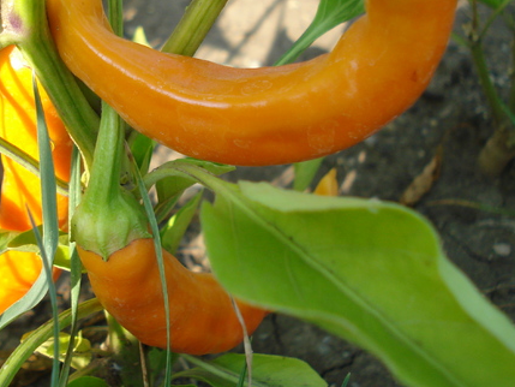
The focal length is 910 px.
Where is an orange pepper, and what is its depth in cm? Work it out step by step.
Pixel: (265, 93)
Opposite edges: (60, 53), (438, 57)
Apparent size = sqrt((438 - 60)^2 + (57 - 53)^2) = 378 px
Real size ≈ 10.4 cm
Distance from the camera = focal length * real size / apparent size = 910 * 10.4 / 378 = 25.0 cm
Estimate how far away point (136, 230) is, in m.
0.28
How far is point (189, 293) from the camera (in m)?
0.32
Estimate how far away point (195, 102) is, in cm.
25.4
